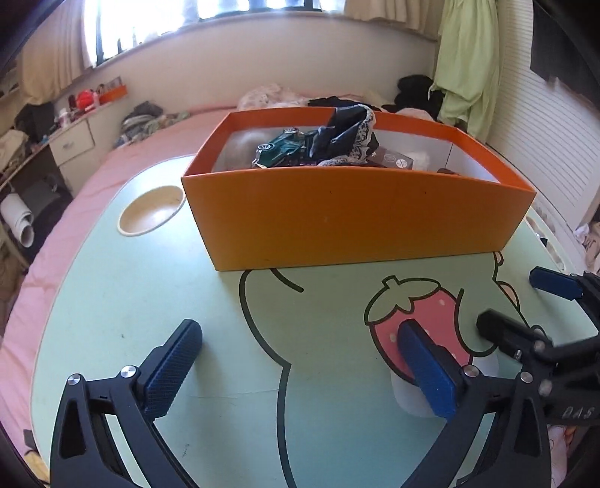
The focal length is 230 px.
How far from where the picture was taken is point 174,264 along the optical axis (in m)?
0.13

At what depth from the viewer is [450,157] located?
18.9 centimetres

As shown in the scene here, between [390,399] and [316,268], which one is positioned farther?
[316,268]

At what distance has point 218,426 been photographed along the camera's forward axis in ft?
0.24

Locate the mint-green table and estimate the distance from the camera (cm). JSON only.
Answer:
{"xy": [149, 308], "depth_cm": 10.7}

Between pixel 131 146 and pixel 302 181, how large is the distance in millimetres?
1199

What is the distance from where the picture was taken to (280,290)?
118 mm

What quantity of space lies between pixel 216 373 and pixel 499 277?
0.18 metres

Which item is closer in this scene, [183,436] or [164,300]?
[183,436]

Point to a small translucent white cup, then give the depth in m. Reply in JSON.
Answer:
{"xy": [409, 394], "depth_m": 0.081}

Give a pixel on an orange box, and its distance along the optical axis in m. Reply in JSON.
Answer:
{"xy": [356, 222], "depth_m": 0.107}

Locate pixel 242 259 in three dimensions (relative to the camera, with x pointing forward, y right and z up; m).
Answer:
(0.120, -0.031, 0.000)

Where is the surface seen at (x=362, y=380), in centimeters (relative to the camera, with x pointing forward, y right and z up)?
(8.7, 2.6, -5.1)

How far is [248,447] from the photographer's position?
6.8 cm

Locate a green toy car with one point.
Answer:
[284,150]

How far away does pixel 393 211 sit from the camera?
0.10 meters

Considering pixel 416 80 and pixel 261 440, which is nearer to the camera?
pixel 261 440

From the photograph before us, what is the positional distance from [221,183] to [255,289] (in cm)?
5.7

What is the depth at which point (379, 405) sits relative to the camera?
7.9 centimetres

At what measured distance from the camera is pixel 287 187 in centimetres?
9.0

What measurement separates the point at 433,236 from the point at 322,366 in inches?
3.66
